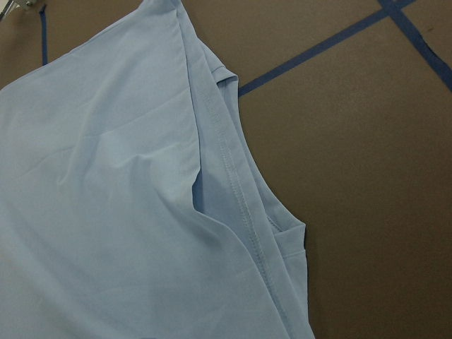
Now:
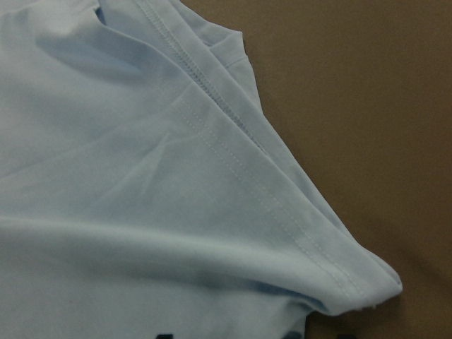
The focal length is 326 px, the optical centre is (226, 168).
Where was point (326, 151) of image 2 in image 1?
out of view
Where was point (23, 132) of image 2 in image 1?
[131, 261]
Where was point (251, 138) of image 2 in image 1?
[292, 333]
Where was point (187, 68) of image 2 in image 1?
[254, 247]
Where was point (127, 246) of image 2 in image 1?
out of view
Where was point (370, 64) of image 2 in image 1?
[414, 299]
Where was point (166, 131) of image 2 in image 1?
[227, 299]
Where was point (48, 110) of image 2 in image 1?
[149, 248]
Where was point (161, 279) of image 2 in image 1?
out of view
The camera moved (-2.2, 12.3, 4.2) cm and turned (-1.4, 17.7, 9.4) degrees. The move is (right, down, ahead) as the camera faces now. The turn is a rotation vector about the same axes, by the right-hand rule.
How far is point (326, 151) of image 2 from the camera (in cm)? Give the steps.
In image 1: out of view, so can't triangulate
Estimated depth ≈ 18.1 cm
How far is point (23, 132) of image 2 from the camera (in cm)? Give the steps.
In image 1: (131, 261)
Lens distortion: small
With the camera's turn undone = (131, 261) rotated by (1.4, -17.7, -9.4) degrees = (28, 291)
Shift in y = 291 - 132 = 159 px
Pixels from centre = 291 - 168 = 123 px
Depth = (focal length · move down - pixels from centre · move ahead) / shift = (326 · 12.3 - 123 · 4.2) / 159 = (4009.8 - 516.6) / 159 = 3493.2 / 159 = 22.0 cm
